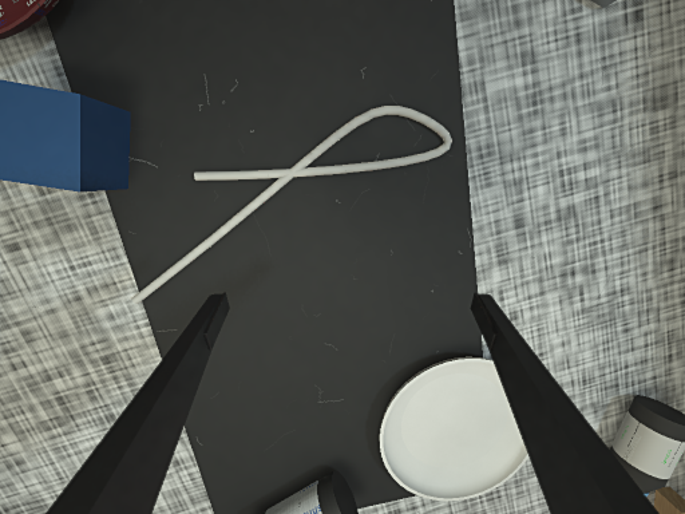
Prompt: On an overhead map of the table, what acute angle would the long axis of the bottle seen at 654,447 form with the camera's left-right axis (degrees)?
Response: Roughly 76 degrees

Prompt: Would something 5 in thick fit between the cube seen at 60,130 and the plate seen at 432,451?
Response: Yes

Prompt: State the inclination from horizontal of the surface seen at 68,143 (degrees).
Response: Roughly 0 degrees

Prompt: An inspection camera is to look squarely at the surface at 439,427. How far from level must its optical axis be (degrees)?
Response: Roughly 90 degrees

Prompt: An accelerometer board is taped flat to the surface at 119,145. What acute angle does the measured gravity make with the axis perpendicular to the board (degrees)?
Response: Roughly 90 degrees

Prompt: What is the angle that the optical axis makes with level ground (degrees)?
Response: Roughly 76 degrees

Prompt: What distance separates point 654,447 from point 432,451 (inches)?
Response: Roughly 8 in

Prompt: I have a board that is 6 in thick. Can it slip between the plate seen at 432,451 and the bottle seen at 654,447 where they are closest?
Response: No

